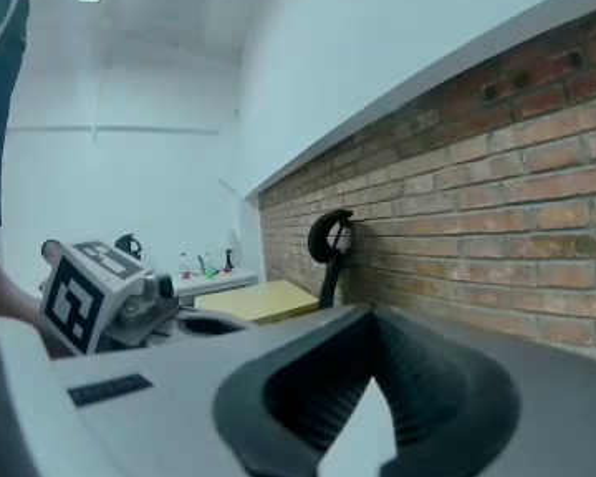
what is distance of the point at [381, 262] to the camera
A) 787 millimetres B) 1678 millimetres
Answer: A
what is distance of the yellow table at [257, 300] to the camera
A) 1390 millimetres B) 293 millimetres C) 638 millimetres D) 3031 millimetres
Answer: A
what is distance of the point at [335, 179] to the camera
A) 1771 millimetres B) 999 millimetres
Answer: B
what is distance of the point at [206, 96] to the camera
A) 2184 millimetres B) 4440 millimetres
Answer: A
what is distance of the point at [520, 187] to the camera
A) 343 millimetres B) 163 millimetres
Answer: A
